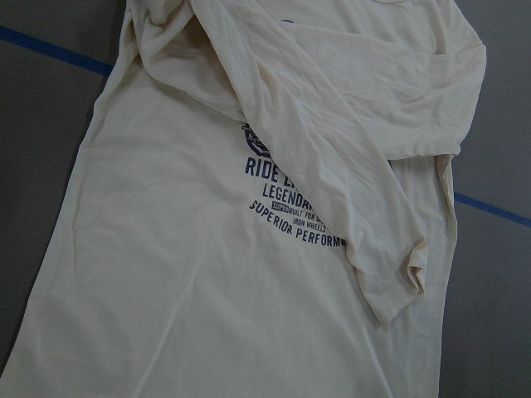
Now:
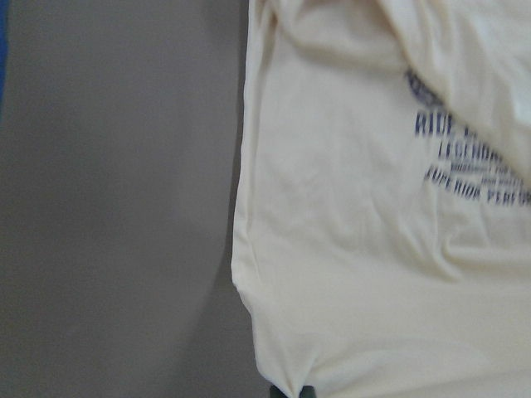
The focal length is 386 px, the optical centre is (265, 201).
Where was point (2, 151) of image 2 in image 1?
out of view
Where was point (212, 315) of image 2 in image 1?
out of view
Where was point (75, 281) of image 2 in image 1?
out of view
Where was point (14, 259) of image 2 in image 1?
out of view
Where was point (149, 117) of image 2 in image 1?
out of view
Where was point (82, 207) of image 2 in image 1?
out of view
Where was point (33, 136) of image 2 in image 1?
out of view
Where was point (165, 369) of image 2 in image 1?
out of view
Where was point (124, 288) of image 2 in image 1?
out of view
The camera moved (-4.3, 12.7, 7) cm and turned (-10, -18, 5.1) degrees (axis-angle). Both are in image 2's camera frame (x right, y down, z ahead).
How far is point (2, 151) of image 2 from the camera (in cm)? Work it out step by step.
In image 1: out of view, so can't triangulate
Estimated depth ≈ 23.6 cm
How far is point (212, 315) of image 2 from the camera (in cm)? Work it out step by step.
In image 1: out of view, so can't triangulate
Estimated depth ≈ 26.1 cm
